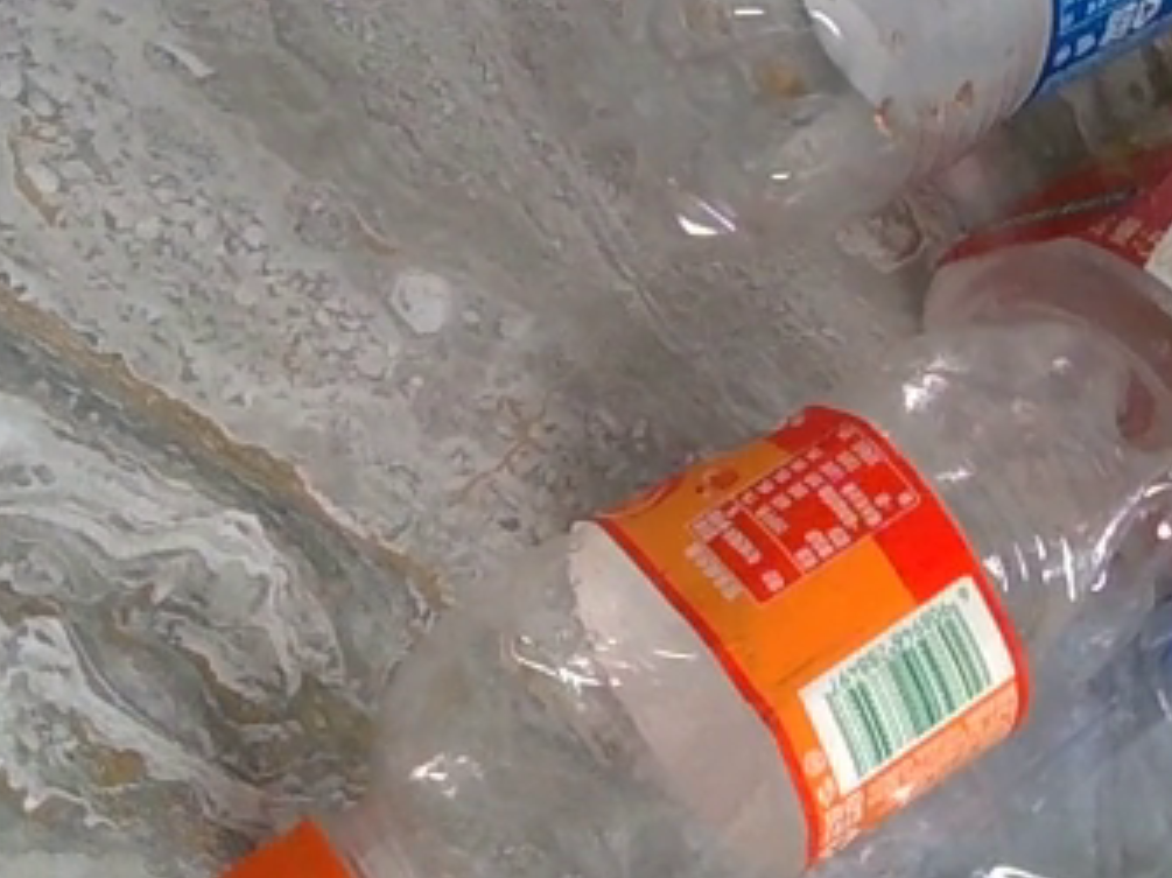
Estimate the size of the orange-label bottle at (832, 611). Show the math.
True size ≈ 5.4 cm
Edge pixels: (733, 452), (937, 779)
Size in pixels = √((937 - 733)² + (779 - 452)²) = 385 px
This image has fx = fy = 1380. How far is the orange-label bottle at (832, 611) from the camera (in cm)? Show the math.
Depth = focal length × true size / size in pixels = 1380 × 5.4 / 385 = 19.4 cm
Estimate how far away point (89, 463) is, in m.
0.20
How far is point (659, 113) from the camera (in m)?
0.20
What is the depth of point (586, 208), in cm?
24.0
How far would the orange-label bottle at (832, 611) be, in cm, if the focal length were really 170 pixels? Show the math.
Depth = focal length × true size / size in pixels = 170 × 5.4 / 385 = 2.4 cm
